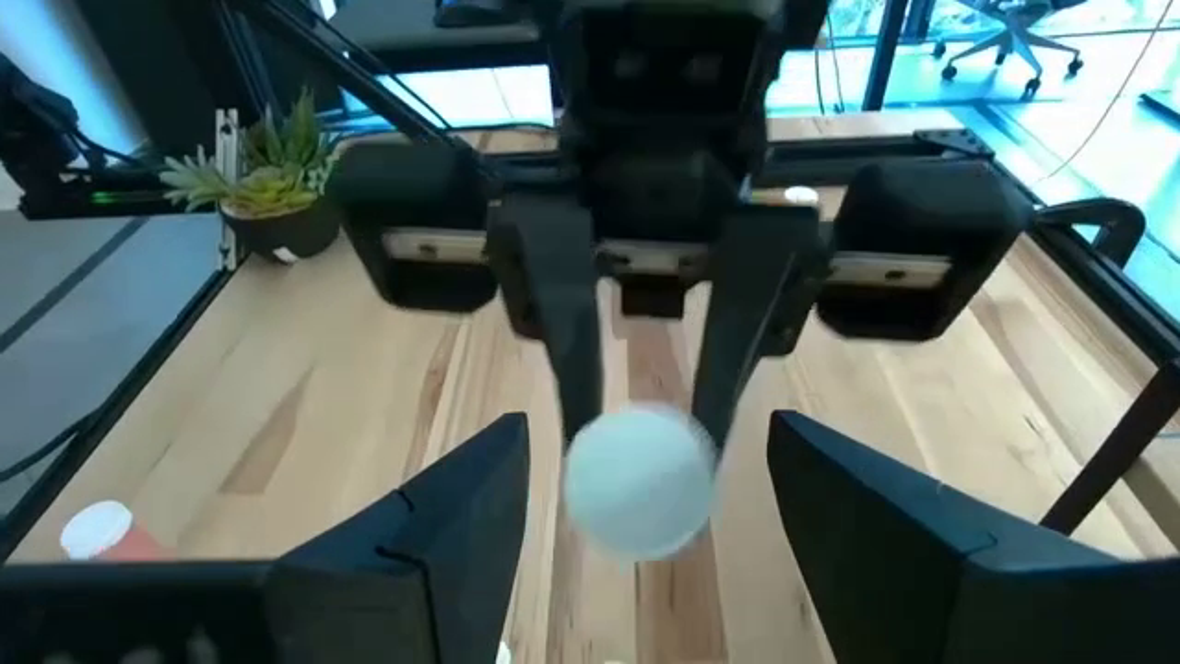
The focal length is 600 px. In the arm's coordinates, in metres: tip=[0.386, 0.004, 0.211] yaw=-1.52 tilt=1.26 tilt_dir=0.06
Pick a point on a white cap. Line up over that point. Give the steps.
White cap: at (635, 482)
Where the gripper would land: (659, 434)
Error right in the image ≈ -0.005 m
Error up in the image ≈ -0.013 m
Image right, in the arm's axes = (cos(yaw), sin(yaw)) = (cos(-1.52), sin(-1.52)) = (0.051, -0.999)
Image up, in the arm's axes = (-sin(yaw), cos(yaw)) = (0.999, 0.051)
Move = error right · image right + error up · image up = -0.005 · (0.051, -0.999) + (-0.013) · (0.999, 0.051) = (-0.013, 0.004) m
Goal = tip + move = (0.386, 0.004) + (-0.013, 0.004) = (0.373, 0.008) m
Distance to move = √((-0.013)² + 0.004²) = 0.014 m
Lined up already (within 0.02 m)? 0.014 < 0.02, so yes
